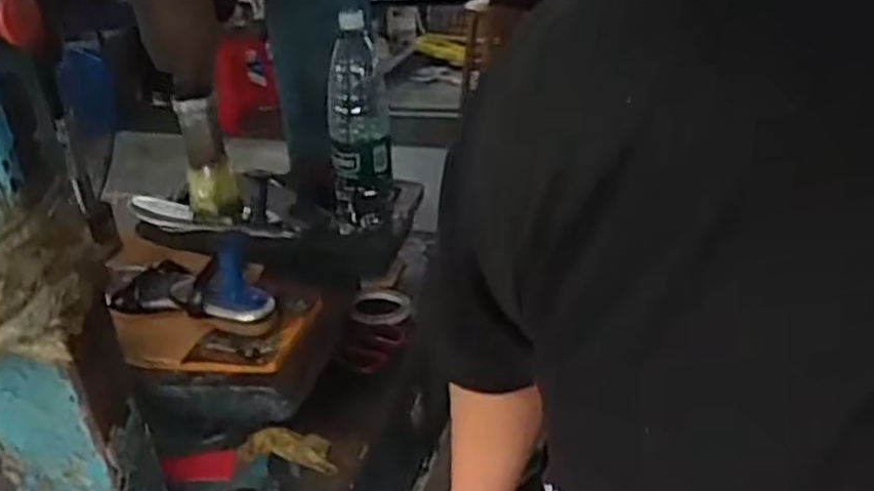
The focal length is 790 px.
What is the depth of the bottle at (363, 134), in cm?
115.7
